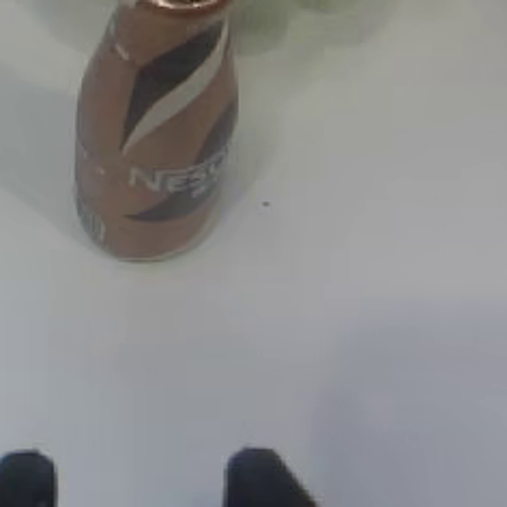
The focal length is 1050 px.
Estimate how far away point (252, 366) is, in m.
0.404
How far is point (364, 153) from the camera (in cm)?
46.2
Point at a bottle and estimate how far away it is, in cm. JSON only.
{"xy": [157, 91], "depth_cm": 34.1}
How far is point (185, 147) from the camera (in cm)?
35.9
